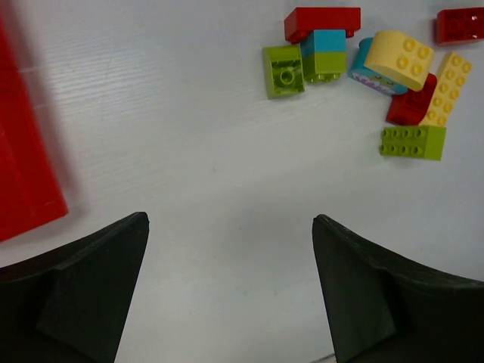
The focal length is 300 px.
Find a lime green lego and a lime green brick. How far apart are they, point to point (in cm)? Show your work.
Lime green lego: pixel (412, 141), depth ≈ 29.3 cm
Lime green brick: pixel (323, 67), depth ≈ 27.1 cm
Offset in the image plane ≈ 11.6 cm
Depth offset = 29.3 − 27.1 = 2.2 cm
Distance = √(offset in the image plane² + depth offset²) = √(11.6² + 2.2²) = 11.8 cm
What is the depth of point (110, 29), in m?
0.258
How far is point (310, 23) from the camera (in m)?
0.263
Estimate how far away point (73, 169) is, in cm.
27.0
